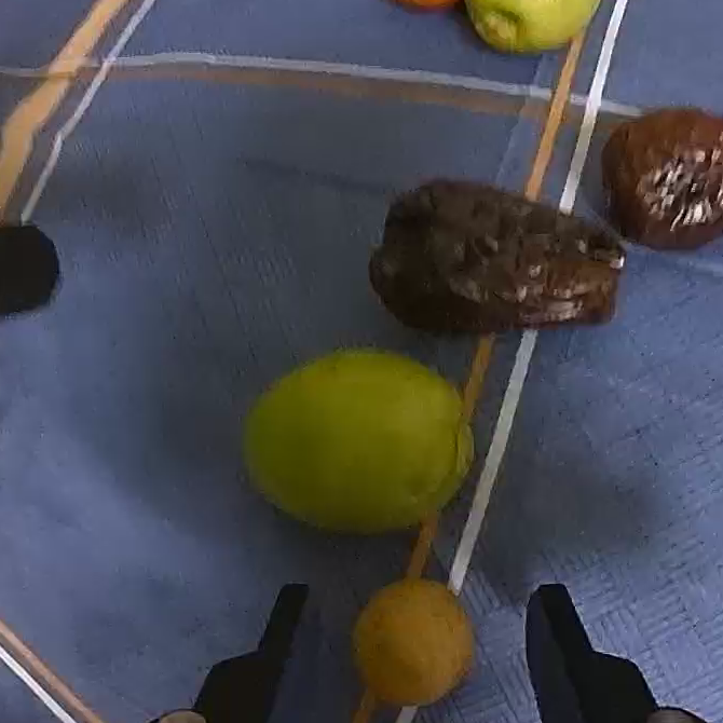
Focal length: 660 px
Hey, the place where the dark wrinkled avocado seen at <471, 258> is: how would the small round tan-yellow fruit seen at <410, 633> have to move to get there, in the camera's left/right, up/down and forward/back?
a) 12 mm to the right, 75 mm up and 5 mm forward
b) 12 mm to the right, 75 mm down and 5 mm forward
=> a
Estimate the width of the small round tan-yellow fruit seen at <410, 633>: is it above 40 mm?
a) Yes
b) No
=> b
